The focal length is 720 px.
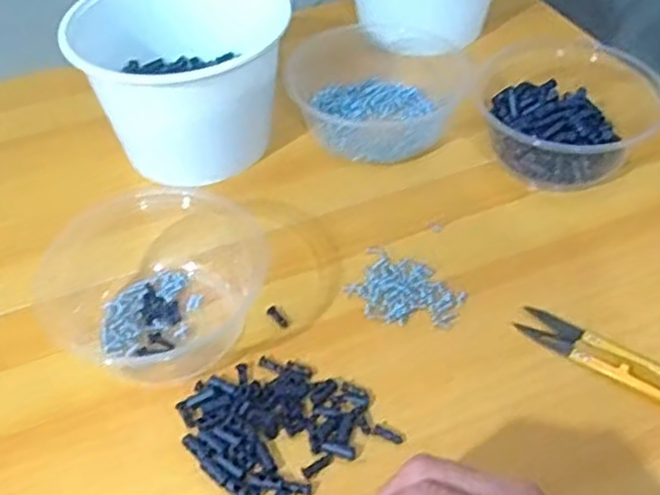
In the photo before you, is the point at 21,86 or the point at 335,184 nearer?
the point at 335,184

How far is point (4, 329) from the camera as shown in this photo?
458mm

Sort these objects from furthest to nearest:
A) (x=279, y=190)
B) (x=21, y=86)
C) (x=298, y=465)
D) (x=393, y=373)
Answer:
1. (x=21, y=86)
2. (x=279, y=190)
3. (x=393, y=373)
4. (x=298, y=465)

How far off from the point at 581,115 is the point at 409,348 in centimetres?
22.7

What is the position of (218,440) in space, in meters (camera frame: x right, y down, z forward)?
(-0.062, 0.106, 0.394)

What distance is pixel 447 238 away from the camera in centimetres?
49.3

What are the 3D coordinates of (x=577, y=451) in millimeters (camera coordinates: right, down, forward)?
(131, 109, 392)

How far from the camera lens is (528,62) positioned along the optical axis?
622mm

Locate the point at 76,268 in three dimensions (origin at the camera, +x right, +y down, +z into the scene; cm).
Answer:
(-16.5, 1.4, 46.0)

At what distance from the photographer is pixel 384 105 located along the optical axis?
1.941 ft

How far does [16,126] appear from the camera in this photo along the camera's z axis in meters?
0.577

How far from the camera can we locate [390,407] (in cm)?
41.2

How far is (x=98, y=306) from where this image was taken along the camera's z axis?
454 mm

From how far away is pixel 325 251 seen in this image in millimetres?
500

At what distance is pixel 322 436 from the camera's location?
15.49 inches

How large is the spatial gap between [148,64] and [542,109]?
31.3 centimetres

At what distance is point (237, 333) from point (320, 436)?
3.42 inches

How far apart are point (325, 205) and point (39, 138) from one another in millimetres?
249

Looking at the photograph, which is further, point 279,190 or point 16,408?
point 279,190

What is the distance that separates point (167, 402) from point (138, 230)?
128 millimetres

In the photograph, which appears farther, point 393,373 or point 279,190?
point 279,190

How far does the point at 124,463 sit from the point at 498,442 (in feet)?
0.669

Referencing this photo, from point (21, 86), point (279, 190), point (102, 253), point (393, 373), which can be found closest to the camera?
point (393, 373)
